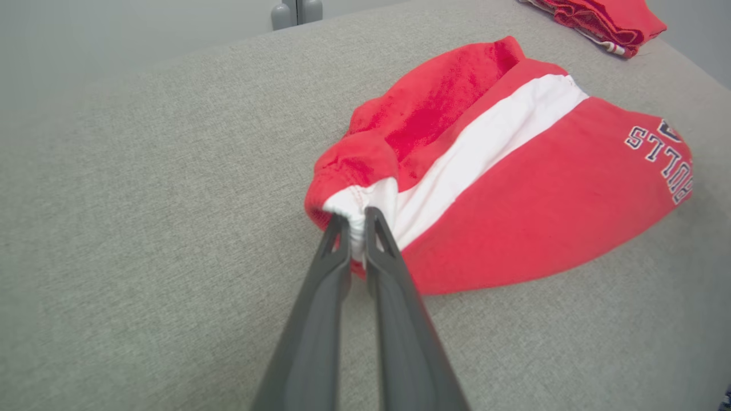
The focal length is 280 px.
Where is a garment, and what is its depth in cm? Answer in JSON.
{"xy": [516, 174], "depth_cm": 17.2}
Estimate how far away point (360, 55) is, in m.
0.276
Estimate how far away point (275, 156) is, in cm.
20.4
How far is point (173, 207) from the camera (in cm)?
17.9
